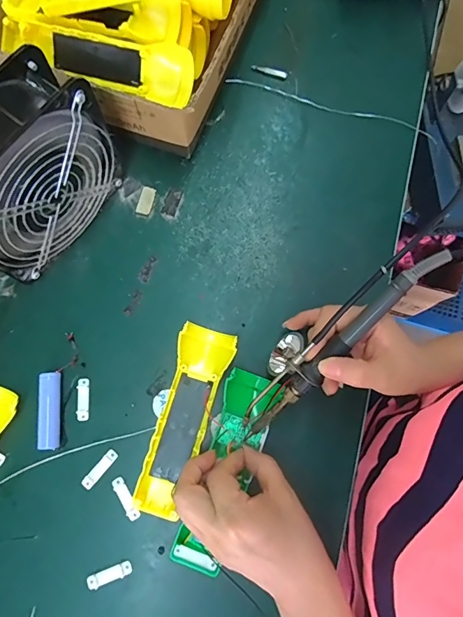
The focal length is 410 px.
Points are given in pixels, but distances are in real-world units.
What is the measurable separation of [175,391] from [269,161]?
10.28 inches

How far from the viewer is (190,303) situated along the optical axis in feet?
1.337

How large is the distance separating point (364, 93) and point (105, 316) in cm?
37.5

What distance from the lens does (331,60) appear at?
475mm

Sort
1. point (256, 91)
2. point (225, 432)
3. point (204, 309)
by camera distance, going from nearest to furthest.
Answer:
point (225, 432) < point (204, 309) < point (256, 91)

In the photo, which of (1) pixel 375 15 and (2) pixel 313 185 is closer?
(2) pixel 313 185

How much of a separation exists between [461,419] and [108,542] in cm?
29.9

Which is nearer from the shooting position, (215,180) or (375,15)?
(215,180)

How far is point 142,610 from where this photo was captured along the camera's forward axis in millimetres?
351

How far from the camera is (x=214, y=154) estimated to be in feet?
1.455

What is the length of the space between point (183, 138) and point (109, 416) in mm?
275

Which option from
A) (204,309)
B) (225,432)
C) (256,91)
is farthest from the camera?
(256,91)

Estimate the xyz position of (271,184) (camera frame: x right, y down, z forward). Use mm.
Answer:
(42, -134, 438)

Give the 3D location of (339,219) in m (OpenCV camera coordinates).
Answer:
(0.113, -0.094, 0.433)

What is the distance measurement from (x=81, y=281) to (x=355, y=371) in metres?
0.270

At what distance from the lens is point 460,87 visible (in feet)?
1.804

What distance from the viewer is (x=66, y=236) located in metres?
0.391

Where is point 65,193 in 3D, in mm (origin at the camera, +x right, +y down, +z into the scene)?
(-144, -99, 349)

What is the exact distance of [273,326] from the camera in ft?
1.322

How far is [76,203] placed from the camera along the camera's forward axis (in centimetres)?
37.1

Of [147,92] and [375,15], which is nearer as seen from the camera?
[147,92]

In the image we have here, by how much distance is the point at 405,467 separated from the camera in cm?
28.5
